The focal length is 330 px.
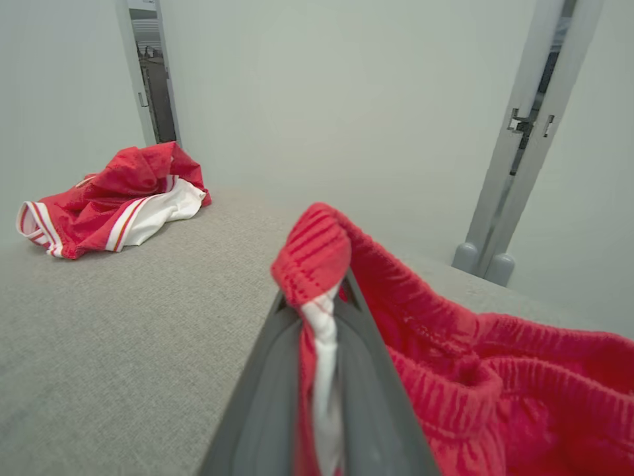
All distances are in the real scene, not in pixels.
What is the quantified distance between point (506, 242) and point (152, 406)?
0.627 m

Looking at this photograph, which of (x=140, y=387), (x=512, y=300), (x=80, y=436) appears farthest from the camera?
(x=512, y=300)

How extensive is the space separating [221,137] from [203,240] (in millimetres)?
692

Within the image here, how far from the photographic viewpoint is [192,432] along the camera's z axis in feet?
0.654

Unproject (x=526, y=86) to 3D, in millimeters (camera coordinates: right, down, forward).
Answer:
(328, -237, 512)

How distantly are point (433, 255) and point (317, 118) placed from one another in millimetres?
406

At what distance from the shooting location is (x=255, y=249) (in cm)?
37.3

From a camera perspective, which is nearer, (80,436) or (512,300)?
(80,436)

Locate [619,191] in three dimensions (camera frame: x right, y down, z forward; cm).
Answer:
(45.6, -7.0, 49.2)

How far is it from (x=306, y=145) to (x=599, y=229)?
1.949 feet

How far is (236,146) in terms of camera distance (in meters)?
0.961

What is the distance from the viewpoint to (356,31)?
2.066 ft

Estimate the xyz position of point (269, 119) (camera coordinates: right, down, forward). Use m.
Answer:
(-0.121, -0.307, 0.846)

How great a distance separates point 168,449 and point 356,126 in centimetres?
65.7

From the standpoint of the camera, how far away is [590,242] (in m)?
0.539

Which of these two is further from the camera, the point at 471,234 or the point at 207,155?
the point at 207,155

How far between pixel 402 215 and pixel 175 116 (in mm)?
833

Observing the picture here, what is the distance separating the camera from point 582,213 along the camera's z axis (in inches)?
20.91

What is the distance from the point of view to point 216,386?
0.740ft

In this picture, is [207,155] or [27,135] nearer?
[27,135]

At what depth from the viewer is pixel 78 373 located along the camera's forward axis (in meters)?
0.233

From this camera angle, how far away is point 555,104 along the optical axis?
499 mm

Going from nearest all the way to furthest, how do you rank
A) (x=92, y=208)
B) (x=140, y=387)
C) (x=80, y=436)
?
1. (x=80, y=436)
2. (x=140, y=387)
3. (x=92, y=208)
